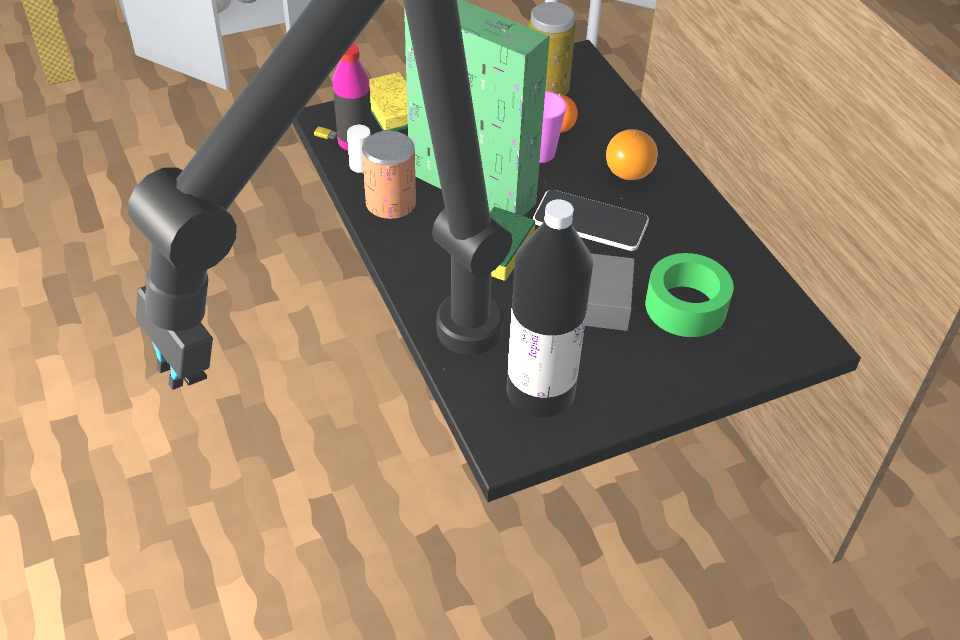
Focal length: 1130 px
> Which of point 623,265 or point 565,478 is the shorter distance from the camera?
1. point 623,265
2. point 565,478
1. point 623,265
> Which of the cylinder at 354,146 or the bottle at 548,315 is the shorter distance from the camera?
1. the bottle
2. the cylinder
1. the bottle
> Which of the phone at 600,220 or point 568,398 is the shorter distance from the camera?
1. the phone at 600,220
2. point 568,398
2. point 568,398
